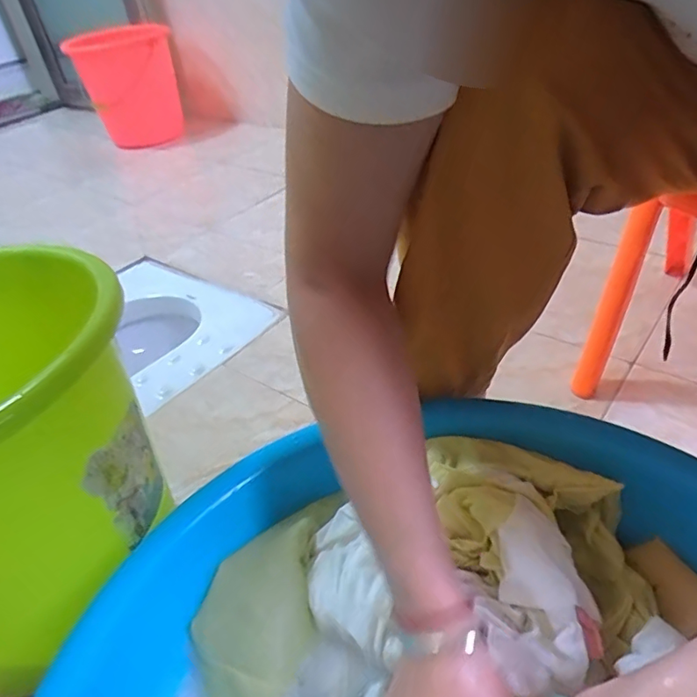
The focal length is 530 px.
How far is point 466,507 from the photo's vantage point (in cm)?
37.7

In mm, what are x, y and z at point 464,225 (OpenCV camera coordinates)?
(66, -70, 299)

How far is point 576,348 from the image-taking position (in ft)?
2.43

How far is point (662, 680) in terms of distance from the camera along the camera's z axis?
0.838 feet

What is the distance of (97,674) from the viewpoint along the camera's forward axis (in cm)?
33.2

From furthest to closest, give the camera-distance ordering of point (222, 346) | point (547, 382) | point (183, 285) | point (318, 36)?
1. point (183, 285)
2. point (222, 346)
3. point (547, 382)
4. point (318, 36)

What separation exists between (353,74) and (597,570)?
380 millimetres

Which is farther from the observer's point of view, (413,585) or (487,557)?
(487,557)

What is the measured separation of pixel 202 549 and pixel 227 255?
880 mm

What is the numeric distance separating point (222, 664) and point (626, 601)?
288 mm

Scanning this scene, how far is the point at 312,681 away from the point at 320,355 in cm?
23.3

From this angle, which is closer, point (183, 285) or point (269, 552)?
point (269, 552)

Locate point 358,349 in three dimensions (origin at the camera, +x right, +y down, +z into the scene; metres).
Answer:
(0.006, 0.001, 0.318)

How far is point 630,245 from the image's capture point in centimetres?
59.3

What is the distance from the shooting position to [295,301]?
33.4cm

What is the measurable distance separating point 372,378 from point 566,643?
0.19 meters

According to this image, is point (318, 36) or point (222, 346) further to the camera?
point (222, 346)

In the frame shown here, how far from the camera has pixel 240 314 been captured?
0.93 m

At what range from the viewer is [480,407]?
0.45 metres

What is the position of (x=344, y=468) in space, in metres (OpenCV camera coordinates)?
(-0.002, 0.069, 0.306)

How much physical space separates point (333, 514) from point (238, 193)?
47.32 inches

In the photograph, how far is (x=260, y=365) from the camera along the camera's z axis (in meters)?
0.81

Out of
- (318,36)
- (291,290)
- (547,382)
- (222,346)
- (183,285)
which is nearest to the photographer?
(318,36)
